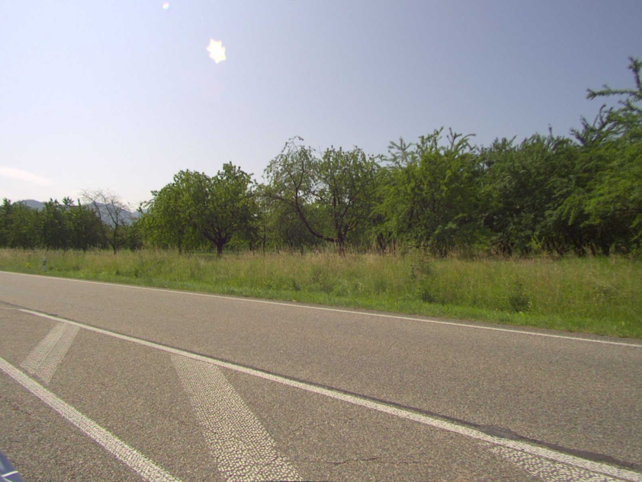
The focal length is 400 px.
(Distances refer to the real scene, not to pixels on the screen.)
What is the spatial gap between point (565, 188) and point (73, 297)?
69.3ft

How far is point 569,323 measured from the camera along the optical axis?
7.28 meters

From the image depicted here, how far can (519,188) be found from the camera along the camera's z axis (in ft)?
77.5

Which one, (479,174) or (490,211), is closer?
(490,211)

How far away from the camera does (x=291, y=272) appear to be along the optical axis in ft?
44.8

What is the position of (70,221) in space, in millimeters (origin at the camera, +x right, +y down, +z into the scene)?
(-38945, -3022, 59840)

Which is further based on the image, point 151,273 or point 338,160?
point 338,160

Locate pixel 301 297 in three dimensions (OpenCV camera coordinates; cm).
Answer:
(-53, 146, 1060)

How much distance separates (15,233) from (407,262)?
228 ft

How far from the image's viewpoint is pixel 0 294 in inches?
490

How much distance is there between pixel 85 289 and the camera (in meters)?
13.7

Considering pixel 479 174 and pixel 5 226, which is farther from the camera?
pixel 5 226

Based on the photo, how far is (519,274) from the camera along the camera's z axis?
10626 mm

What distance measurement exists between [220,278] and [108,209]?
169 feet

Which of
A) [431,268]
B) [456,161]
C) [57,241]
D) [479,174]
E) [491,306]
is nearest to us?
[491,306]

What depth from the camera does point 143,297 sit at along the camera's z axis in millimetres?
11483

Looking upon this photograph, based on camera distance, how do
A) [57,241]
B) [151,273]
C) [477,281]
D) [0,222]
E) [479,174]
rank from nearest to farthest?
1. [477,281]
2. [151,273]
3. [479,174]
4. [57,241]
5. [0,222]

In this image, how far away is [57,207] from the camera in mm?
57788

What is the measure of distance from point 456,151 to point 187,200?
16.7 metres

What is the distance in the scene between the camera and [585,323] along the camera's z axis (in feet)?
23.5

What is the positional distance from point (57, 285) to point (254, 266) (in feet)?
25.8

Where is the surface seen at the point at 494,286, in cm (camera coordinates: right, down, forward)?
(435, 111, 1040)

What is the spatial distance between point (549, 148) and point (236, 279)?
60.5 ft
